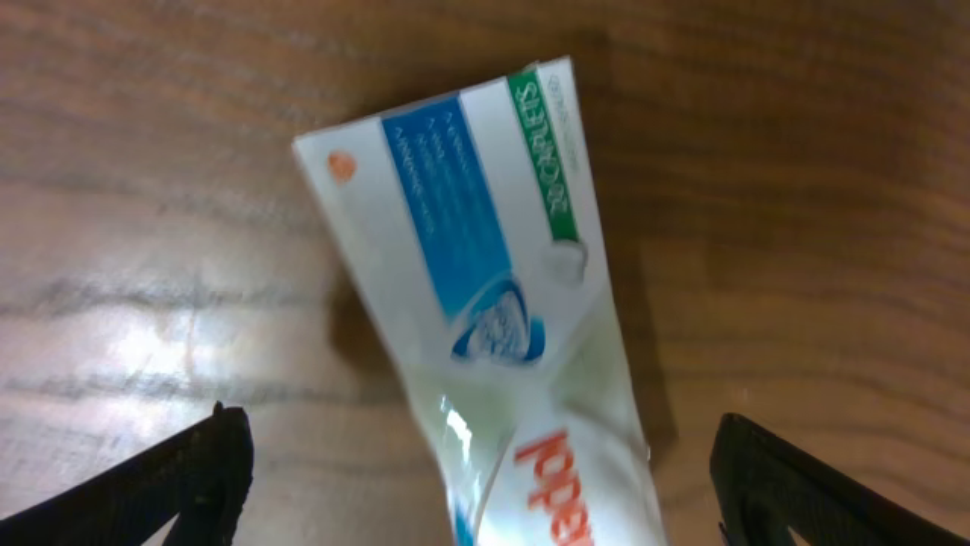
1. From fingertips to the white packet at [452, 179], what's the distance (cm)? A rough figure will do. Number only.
5
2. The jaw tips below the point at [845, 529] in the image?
no
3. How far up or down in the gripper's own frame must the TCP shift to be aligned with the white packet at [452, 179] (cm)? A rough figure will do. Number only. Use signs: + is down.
-5
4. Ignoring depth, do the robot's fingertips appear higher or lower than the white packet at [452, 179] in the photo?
lower
